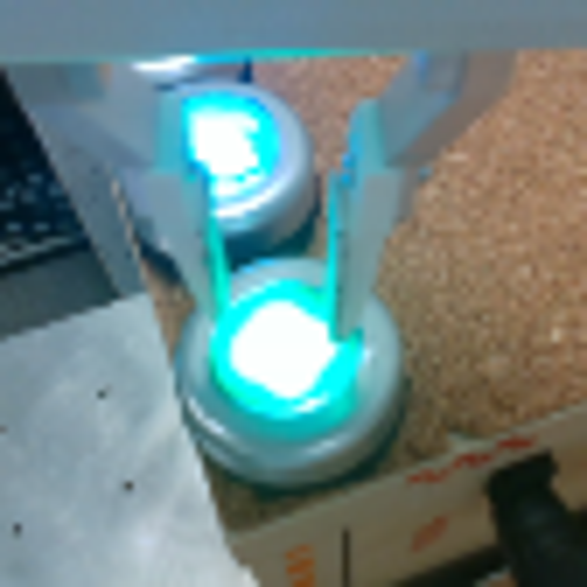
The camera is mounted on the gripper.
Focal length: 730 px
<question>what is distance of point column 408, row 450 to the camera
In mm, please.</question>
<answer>233 millimetres</answer>
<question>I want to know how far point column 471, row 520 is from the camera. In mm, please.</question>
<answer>342 millimetres</answer>
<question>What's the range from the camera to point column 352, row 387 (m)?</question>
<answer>0.206 metres</answer>
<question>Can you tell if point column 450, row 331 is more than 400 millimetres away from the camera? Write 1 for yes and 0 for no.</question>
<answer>0</answer>
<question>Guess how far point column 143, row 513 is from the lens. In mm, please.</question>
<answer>670 millimetres</answer>
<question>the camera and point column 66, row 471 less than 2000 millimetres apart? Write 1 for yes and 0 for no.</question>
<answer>1</answer>
